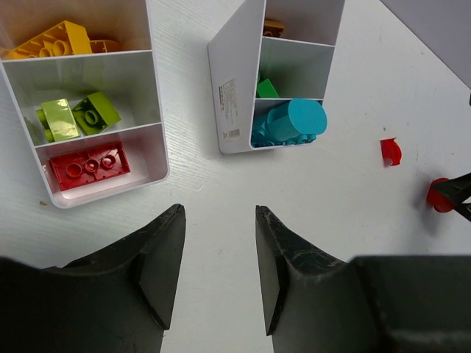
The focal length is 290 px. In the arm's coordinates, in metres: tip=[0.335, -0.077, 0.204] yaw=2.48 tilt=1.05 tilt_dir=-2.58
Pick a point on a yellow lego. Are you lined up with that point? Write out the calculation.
Yellow lego: at (68, 38)
Where the gripper would land if lowered vertically: (137, 204)
Offset right in the picture ≈ -0.072 m
Offset up in the picture ≈ 0.130 m
Picture right, in the arm's axes = (cos(yaw), sin(yaw)) = (cos(2.48), sin(2.48)) = (-0.789, 0.614)
Picture up, in the arm's axes = (-sin(yaw), cos(yaw)) = (-0.614, -0.789)
Move = offset right · picture right + offset up · picture up = -0.072 · (-0.789, 0.614) + 0.130 · (-0.614, -0.789) = (-0.023, -0.147) m
Goal = tip + move = (0.335, -0.077) + (-0.023, -0.147) = (0.312, -0.224) m
Distance to move = √((-0.023)² + (-0.147)²) = 0.149 m
Lined up (within 0.02 m)? 0.149 ≥ 0.02, so no
